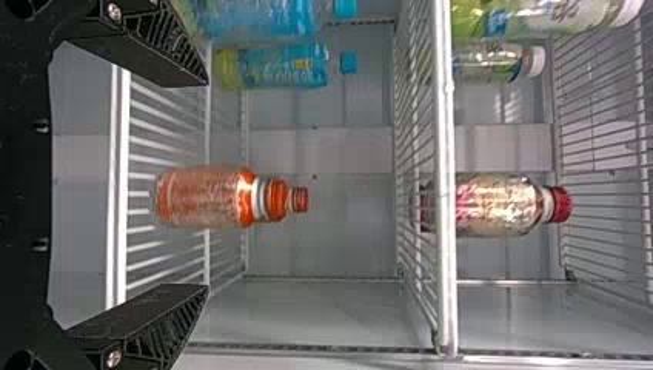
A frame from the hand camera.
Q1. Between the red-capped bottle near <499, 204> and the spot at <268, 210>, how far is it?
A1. 0.224 metres

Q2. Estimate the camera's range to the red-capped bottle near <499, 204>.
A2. 0.313 metres

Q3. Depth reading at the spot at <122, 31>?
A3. 0.120 metres

